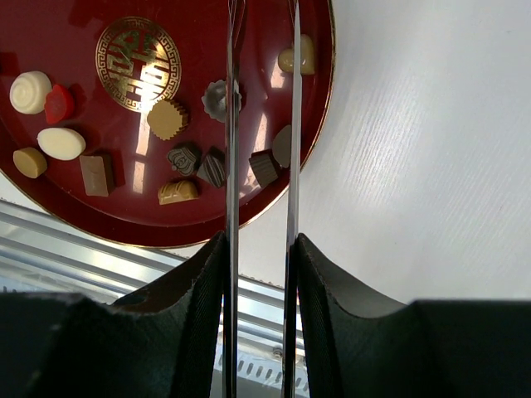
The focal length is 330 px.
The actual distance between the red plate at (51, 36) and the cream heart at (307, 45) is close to 200 mm.
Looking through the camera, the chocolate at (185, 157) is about 260 mm away.
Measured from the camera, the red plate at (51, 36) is 252 mm away.
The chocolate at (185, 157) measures 27 mm across.
